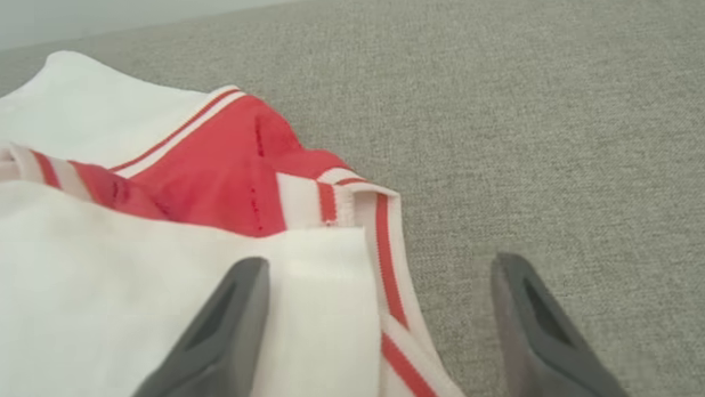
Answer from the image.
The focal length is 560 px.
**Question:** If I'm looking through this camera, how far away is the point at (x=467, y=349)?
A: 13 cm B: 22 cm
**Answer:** A

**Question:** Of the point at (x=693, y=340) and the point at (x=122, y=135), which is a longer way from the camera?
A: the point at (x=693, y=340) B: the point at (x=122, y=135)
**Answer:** B

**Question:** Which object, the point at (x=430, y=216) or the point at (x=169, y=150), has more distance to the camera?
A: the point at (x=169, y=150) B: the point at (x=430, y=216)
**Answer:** A

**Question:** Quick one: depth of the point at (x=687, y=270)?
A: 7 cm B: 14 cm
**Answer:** B

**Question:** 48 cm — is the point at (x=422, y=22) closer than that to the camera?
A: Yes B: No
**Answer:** A

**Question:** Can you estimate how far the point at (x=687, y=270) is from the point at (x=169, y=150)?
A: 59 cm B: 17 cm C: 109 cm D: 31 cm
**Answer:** B

